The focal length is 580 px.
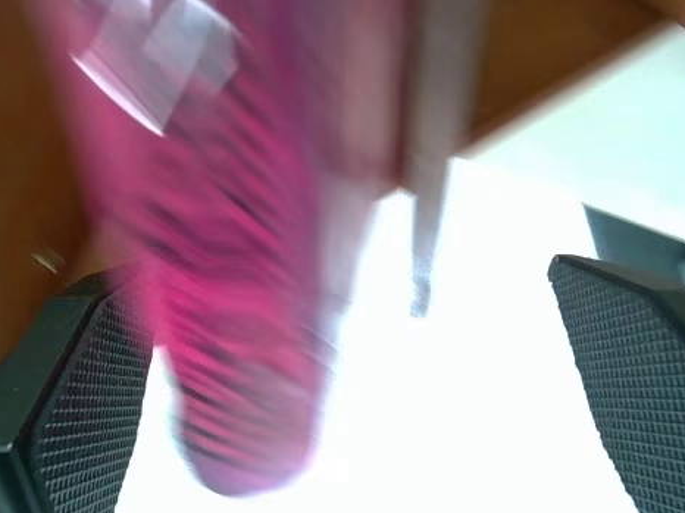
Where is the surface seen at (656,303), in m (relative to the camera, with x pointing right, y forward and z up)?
(0.042, 0.080, -0.006)

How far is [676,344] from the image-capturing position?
0.246 ft

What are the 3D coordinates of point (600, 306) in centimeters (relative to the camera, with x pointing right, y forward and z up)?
(4.0, 9.3, -0.8)

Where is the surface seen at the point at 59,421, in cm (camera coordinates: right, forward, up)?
(-3.2, 6.5, -1.9)

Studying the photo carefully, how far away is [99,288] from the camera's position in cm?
7.9

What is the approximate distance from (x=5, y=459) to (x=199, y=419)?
0.032 metres

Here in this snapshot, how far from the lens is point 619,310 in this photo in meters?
0.087

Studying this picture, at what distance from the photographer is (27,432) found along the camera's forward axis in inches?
2.32

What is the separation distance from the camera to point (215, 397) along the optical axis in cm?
8.5

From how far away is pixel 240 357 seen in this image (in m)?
0.081

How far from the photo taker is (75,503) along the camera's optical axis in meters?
0.068

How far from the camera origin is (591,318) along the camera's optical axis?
0.314 ft

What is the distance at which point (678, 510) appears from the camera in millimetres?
76
